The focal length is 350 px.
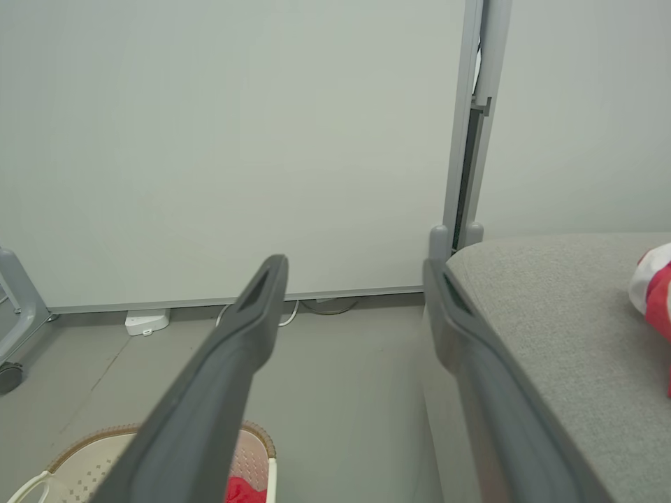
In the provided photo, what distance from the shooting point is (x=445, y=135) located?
62.9cm

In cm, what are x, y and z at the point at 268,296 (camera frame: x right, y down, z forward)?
(-1.7, 1.2, 9.0)

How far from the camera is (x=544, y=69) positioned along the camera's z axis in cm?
56.7

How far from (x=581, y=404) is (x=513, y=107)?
54.7 cm

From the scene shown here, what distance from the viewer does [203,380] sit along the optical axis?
0.068 meters

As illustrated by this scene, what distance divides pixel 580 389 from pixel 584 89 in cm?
59.2

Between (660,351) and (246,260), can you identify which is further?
(246,260)

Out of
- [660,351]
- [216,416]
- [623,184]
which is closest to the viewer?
[216,416]

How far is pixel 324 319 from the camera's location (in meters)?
0.854

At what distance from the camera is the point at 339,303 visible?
894mm

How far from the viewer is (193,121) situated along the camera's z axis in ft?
2.015

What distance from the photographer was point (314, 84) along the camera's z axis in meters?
0.583

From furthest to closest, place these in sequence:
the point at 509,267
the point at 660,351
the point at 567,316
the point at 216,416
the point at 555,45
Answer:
the point at 555,45 > the point at 509,267 > the point at 567,316 > the point at 660,351 > the point at 216,416

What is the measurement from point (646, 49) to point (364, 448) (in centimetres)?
86.1

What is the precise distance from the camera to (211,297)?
81.6cm

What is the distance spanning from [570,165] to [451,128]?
0.895ft

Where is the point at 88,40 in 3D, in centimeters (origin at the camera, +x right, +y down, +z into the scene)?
(-39.6, -33.9, 54.6)

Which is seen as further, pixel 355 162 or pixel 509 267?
pixel 355 162

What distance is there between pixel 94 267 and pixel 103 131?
1.026ft

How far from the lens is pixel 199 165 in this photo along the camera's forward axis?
2.145 feet

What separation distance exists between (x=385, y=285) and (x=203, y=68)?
22.25 inches

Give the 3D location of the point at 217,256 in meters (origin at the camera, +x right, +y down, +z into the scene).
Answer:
(-0.256, 0.011, 0.759)

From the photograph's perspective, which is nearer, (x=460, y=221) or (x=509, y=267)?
(x=509, y=267)
